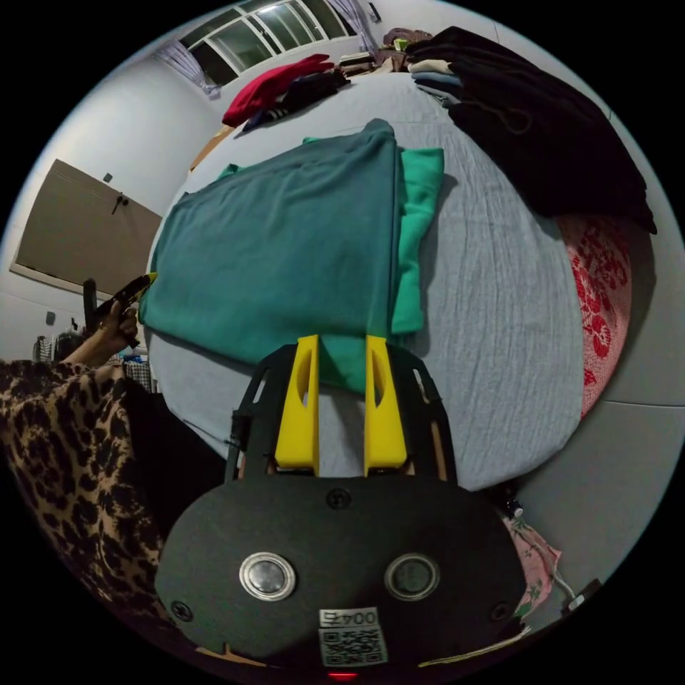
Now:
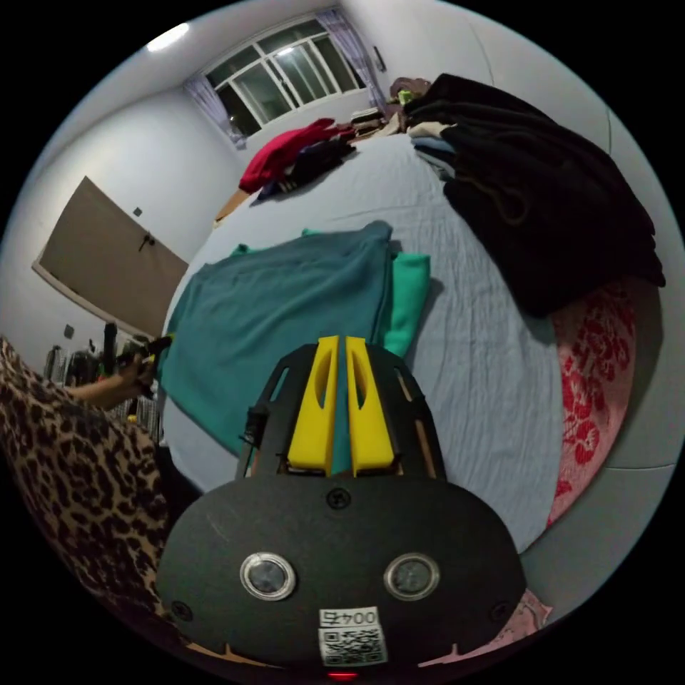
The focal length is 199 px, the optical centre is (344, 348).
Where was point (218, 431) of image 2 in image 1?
[216, 340]
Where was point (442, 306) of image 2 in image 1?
[458, 194]
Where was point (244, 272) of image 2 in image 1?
[236, 186]
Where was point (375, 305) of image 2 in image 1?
[394, 181]
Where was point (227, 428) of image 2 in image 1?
[225, 335]
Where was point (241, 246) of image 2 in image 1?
[231, 166]
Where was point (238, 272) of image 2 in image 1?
[229, 189]
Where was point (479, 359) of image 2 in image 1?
[499, 238]
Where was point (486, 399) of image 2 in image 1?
[511, 273]
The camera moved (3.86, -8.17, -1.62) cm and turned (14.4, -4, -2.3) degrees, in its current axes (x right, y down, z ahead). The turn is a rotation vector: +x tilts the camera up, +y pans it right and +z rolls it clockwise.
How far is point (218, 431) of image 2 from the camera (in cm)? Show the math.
Match in image 1: (216, 340)
Lens distortion: too large to triangulate
Depth by eye: about 25.0 cm
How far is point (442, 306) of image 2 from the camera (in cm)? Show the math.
Match in image 1: (458, 194)
Lens distortion: too large to triangulate
Depth by eye: about 22.2 cm
